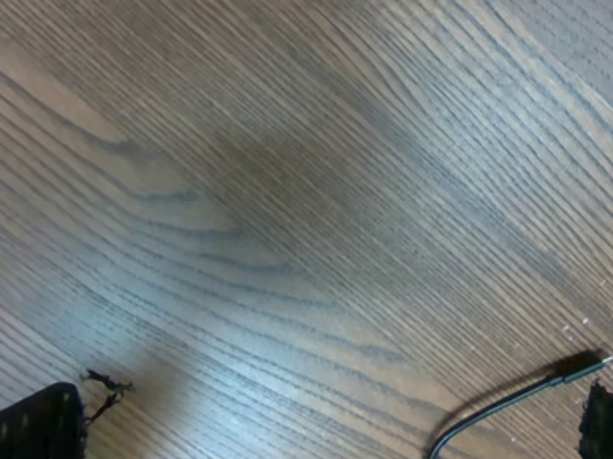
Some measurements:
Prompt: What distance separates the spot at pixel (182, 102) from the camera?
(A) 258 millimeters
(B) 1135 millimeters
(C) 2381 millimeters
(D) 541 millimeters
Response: A

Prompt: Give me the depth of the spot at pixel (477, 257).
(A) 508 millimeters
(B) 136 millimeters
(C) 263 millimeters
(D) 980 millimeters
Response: C

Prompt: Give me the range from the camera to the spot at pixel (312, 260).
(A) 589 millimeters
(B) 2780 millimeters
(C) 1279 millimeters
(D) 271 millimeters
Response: D

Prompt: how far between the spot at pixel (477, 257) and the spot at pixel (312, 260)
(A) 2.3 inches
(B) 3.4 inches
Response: B

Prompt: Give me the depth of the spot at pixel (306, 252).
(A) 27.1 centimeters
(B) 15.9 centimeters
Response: A

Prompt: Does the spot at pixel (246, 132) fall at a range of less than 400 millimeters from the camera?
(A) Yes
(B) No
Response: A

